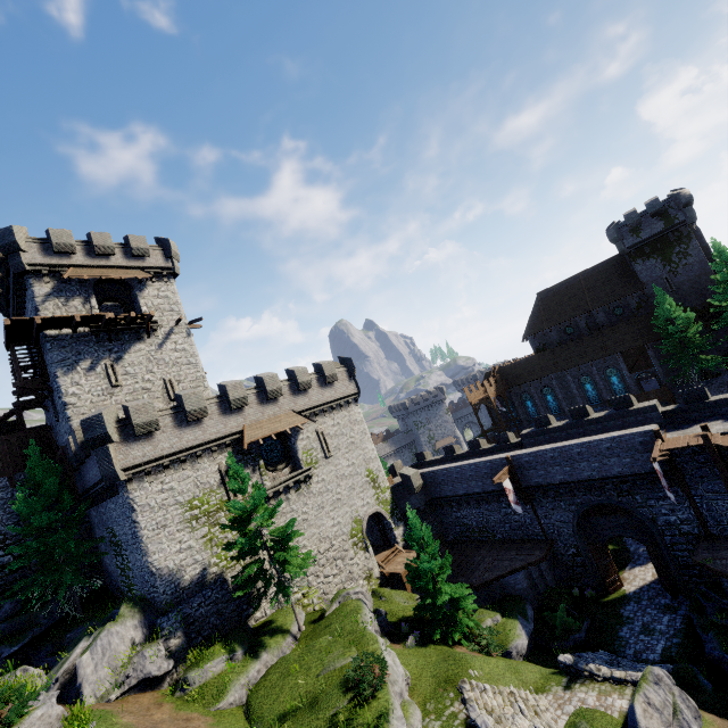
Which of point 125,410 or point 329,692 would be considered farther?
point 125,410

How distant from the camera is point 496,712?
15.8m

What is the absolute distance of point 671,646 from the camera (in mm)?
19906

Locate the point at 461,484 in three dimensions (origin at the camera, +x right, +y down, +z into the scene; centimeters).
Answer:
(864, 1066, 3234)

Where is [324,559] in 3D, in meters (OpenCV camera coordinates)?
(-2.86, 14.19, 26.48)

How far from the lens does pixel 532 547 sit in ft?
92.2

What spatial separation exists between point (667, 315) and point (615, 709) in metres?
36.4

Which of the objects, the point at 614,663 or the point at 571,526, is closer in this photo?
the point at 614,663

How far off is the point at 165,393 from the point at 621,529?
116ft

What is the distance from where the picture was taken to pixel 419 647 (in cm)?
2061

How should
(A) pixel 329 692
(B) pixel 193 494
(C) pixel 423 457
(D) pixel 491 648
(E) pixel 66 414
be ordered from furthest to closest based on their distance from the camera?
(C) pixel 423 457, (E) pixel 66 414, (B) pixel 193 494, (D) pixel 491 648, (A) pixel 329 692

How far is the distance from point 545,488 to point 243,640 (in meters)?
22.4

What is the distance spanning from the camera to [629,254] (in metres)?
44.2

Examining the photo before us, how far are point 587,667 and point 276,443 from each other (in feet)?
73.9

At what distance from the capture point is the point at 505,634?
21.3 metres

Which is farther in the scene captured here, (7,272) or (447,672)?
(7,272)

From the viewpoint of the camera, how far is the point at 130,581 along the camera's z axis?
74.3ft

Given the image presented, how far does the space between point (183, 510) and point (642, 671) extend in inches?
998

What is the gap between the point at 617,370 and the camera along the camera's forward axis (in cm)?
4450

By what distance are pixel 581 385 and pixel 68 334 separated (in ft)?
177

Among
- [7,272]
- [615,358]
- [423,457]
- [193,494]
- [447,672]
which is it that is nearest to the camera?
[447,672]

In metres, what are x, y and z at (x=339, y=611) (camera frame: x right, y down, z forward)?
(-1.44, 14.58, 21.45)

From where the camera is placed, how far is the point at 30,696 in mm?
9578
